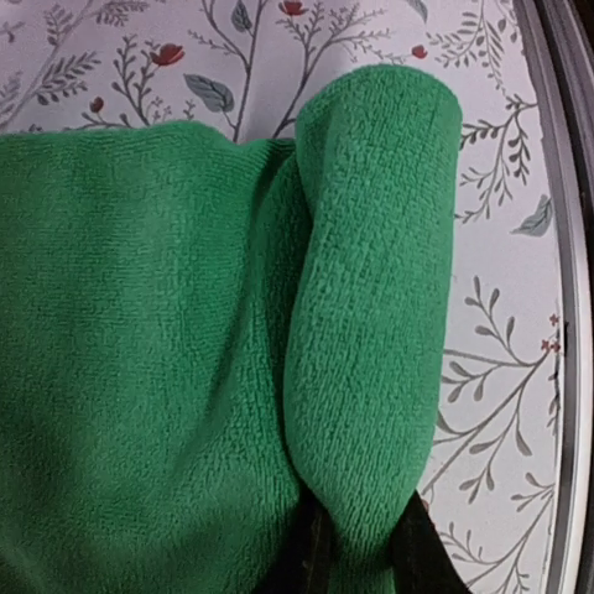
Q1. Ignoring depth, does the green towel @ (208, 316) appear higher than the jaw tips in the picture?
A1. Yes

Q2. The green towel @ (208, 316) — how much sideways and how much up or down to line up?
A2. Left: 0.038 m, up: 0.039 m

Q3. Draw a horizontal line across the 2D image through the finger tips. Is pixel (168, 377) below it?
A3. No

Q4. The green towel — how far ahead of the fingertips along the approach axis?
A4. 0.025 m

